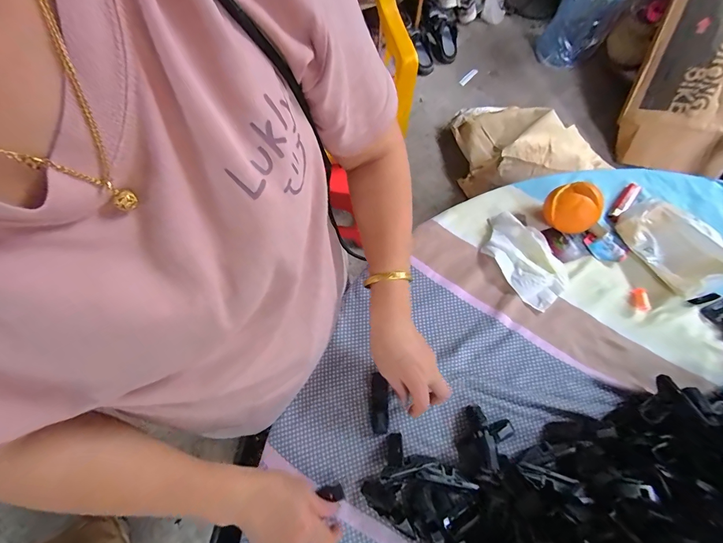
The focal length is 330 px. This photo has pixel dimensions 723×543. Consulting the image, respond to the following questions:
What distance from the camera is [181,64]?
147 millimetres

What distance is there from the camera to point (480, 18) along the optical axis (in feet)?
6.79

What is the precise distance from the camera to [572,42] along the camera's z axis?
180.7cm

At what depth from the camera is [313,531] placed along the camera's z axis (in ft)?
1.07

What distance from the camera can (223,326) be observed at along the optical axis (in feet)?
0.71

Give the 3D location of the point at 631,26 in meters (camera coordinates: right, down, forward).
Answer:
(1.464, -1.326, 1.777)

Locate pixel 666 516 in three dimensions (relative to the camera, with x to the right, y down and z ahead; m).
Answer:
(0.297, 0.238, 0.319)

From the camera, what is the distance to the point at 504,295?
1.586 ft

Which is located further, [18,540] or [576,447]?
[18,540]

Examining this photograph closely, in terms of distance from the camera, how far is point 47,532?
1.03 meters

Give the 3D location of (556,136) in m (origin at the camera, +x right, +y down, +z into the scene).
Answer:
(0.753, -0.520, 1.262)

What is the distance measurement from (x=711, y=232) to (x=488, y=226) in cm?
30.3

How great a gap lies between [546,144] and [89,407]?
146.4 centimetres

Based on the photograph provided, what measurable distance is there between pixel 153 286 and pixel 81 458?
22.0 centimetres

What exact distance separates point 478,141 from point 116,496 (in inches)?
64.51

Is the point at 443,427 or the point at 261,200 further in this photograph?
the point at 443,427

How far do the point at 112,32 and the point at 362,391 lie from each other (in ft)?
1.36

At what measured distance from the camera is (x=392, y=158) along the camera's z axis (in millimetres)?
351

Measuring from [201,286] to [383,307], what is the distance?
0.21 m

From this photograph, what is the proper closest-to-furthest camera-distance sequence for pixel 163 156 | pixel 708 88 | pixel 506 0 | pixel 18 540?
1. pixel 163 156
2. pixel 18 540
3. pixel 708 88
4. pixel 506 0

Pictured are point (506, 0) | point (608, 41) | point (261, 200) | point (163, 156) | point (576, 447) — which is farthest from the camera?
point (506, 0)

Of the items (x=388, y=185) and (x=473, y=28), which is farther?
(x=473, y=28)

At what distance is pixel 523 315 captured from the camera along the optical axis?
0.48 metres
